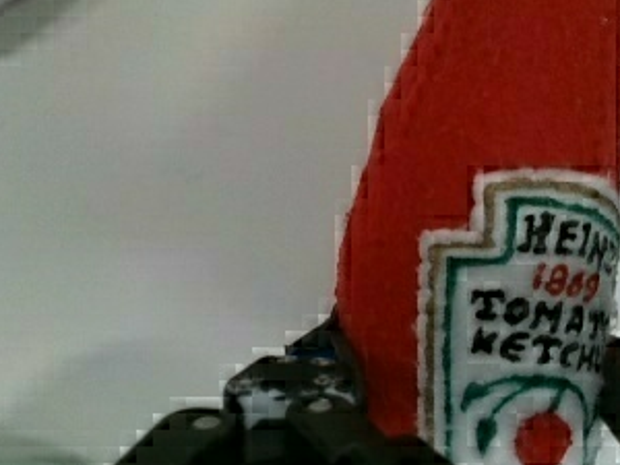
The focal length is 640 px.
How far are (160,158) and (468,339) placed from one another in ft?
0.428

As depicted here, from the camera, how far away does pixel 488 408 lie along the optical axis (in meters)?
0.128

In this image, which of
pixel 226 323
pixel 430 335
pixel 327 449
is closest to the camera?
pixel 327 449

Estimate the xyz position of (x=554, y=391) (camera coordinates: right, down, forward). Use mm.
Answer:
(50, 32, 128)

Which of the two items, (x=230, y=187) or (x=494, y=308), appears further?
(x=230, y=187)

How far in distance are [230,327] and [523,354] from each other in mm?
108

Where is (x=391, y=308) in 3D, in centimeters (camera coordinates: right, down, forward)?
(1.7, 1.6, 13.1)

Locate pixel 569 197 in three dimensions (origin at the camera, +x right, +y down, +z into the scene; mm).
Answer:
(50, -7, 122)

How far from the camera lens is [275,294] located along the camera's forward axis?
210 mm

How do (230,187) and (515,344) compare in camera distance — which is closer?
(515,344)

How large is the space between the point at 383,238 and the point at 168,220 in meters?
0.105

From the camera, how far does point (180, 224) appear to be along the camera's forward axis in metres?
0.214

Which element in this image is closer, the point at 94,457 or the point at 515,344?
the point at 515,344

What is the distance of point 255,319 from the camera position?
20.9cm

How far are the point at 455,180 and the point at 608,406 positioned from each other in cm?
6.8

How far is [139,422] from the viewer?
0.695 ft

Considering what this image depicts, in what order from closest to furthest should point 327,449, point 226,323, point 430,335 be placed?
1. point 327,449
2. point 430,335
3. point 226,323

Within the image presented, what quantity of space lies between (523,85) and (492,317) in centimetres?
4.6

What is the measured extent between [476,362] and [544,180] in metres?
0.039

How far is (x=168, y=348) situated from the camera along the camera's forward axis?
0.212 meters

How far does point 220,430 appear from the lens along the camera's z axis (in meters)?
0.102

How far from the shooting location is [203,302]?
0.211 m

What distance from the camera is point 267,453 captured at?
10.5 cm
